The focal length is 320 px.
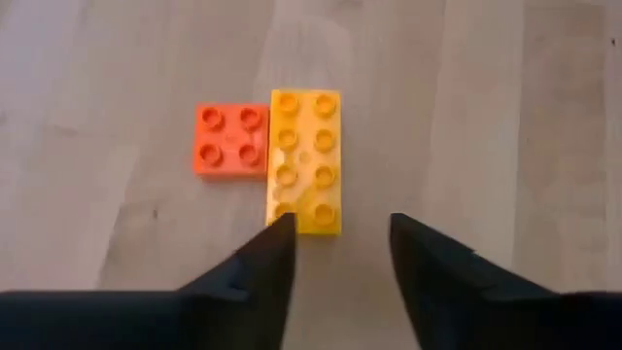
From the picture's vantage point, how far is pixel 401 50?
170mm

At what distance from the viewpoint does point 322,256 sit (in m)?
0.146

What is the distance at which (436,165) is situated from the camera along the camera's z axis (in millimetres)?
158

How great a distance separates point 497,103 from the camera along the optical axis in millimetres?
167

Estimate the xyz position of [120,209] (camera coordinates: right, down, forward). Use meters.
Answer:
(-0.089, 0.014, 0.143)

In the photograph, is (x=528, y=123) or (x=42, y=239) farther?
(x=528, y=123)

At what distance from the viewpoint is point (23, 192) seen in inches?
5.58

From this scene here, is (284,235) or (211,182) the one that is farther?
(211,182)

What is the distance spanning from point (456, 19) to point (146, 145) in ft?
0.585

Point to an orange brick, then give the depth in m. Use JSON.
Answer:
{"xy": [231, 139], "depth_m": 0.133}

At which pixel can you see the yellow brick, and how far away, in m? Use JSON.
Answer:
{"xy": [306, 161], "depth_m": 0.133}

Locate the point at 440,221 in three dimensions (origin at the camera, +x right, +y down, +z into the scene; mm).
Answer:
(62, 21, 152)

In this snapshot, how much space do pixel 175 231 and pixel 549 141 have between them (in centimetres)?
19.4

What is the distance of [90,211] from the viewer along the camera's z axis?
0.467ft

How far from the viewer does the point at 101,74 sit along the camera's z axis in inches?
6.11

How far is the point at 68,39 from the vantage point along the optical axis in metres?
0.158

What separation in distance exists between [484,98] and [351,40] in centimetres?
7.8

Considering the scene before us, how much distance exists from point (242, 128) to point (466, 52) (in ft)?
0.426
